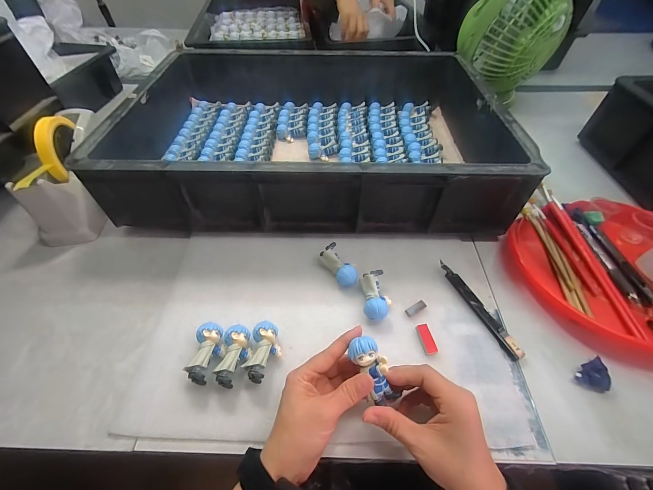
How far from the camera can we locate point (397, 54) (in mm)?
595

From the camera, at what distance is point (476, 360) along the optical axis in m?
0.333

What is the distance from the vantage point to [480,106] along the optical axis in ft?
1.605

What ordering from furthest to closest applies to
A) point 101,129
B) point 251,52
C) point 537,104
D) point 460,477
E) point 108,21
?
point 108,21
point 537,104
point 251,52
point 101,129
point 460,477

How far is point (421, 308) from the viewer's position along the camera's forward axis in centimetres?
36.8

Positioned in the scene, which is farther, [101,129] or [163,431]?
[101,129]

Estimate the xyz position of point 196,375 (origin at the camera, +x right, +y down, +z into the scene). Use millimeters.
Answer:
(-132, 132, 300)

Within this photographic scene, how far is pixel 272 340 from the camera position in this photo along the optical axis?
1.079 feet

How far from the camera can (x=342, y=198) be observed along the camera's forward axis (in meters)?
0.404

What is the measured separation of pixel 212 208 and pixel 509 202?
416 mm

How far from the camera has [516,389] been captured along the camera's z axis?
0.316 meters

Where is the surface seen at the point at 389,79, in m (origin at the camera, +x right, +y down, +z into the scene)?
(0.133, -0.348, 0.624)

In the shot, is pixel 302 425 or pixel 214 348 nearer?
pixel 302 425

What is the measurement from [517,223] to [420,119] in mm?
311

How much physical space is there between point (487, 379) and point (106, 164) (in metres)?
0.501

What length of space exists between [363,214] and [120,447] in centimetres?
37.3

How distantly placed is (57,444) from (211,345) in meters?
0.159

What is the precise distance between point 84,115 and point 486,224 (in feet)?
2.160

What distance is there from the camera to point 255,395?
1.018ft

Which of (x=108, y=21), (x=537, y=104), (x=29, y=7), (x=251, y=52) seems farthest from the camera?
(x=108, y=21)

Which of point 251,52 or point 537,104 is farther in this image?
point 537,104

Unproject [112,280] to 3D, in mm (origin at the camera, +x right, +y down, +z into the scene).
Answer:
(-288, 47, 399)

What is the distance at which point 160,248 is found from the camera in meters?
0.434
